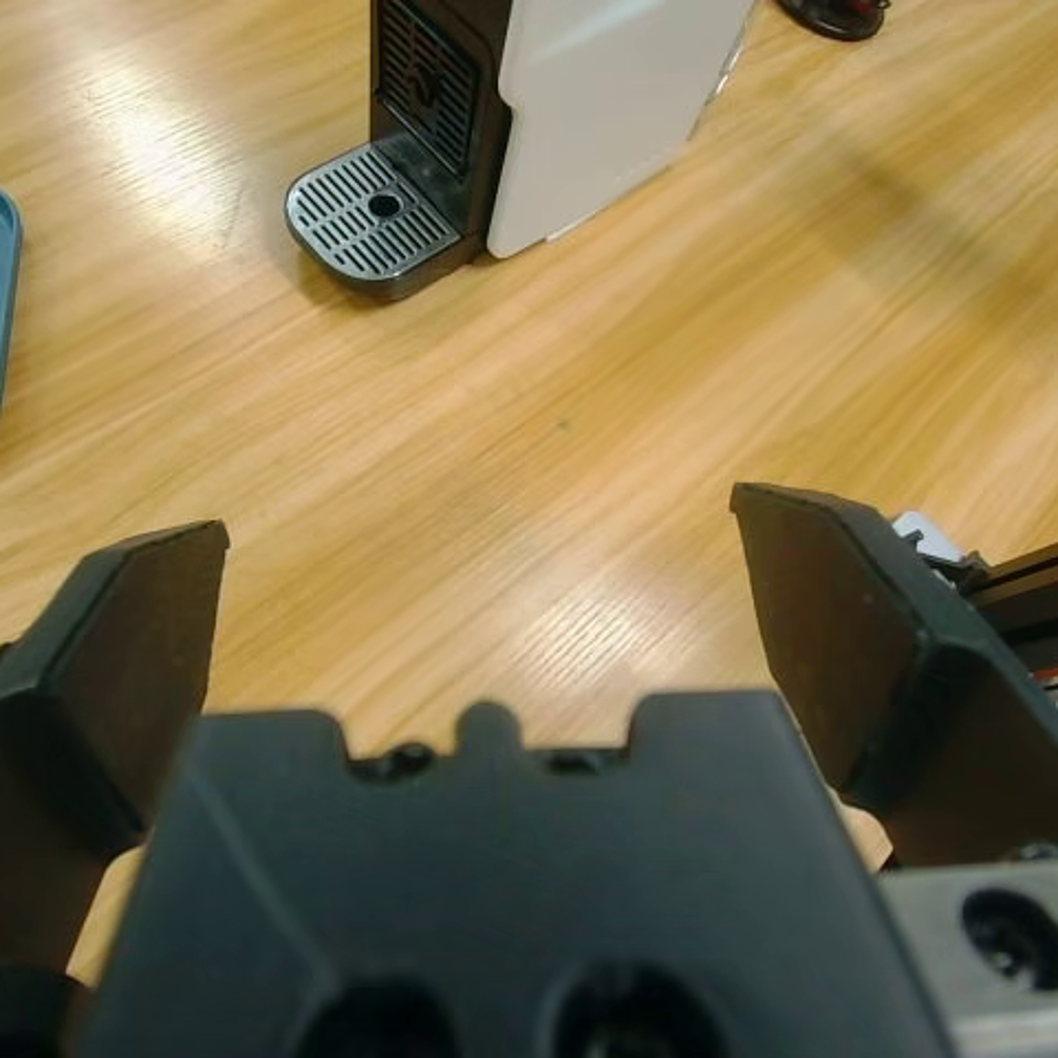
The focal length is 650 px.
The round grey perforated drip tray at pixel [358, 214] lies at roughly 0.364 m from the camera.
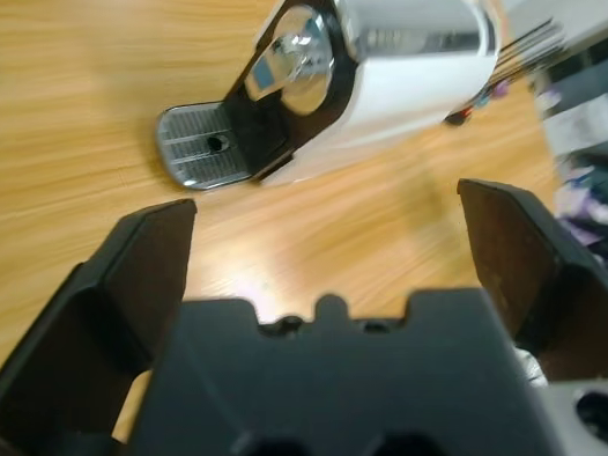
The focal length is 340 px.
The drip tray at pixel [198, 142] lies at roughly 0.334 m from the camera.
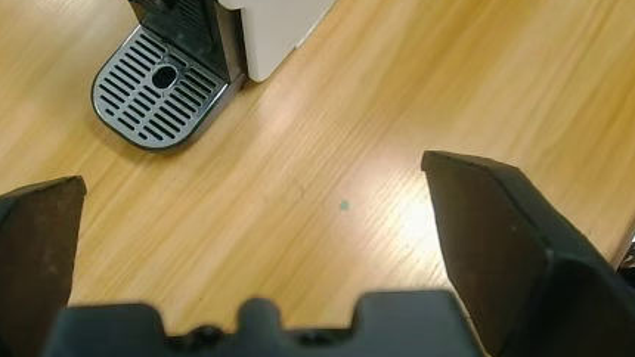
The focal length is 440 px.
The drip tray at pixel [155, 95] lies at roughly 0.311 m from the camera.
